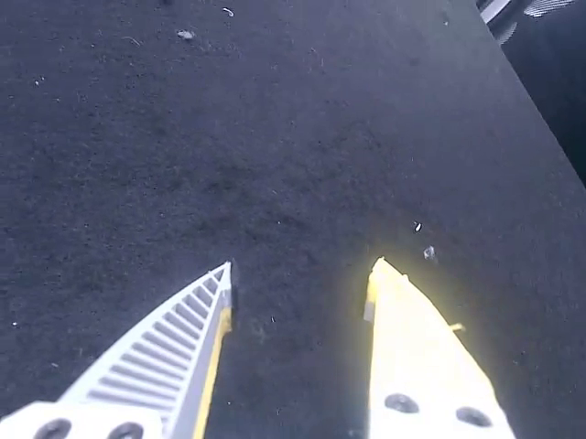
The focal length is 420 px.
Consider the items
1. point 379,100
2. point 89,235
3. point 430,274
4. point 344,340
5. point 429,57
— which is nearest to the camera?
point 89,235

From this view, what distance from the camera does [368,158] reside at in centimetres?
28.3

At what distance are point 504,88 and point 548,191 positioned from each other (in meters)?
0.118

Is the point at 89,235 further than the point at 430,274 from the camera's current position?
No

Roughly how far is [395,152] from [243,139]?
11.7cm

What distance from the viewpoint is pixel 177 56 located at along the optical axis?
249 mm

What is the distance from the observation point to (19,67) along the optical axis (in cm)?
20.3

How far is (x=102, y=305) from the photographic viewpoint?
172 mm

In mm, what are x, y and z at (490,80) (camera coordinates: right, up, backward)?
(207, 134, -416)

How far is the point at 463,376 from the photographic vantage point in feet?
0.276

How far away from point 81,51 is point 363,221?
0.184m

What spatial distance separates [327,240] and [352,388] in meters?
0.078

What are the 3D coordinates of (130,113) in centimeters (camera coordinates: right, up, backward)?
(-7.9, 5.2, -21.8)

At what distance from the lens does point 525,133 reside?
0.400 metres

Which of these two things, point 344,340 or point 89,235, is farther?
point 344,340

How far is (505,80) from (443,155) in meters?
0.176

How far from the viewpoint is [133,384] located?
0.083 m

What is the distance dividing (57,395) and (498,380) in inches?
9.13

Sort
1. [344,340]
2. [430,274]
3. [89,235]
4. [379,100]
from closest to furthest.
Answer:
[89,235] < [344,340] < [430,274] < [379,100]

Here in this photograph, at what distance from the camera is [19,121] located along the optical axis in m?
0.191

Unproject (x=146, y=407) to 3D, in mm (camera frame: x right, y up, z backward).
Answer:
(-25, -36, -78)

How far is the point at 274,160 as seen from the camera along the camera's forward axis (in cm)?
24.7

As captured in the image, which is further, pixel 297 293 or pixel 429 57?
pixel 429 57
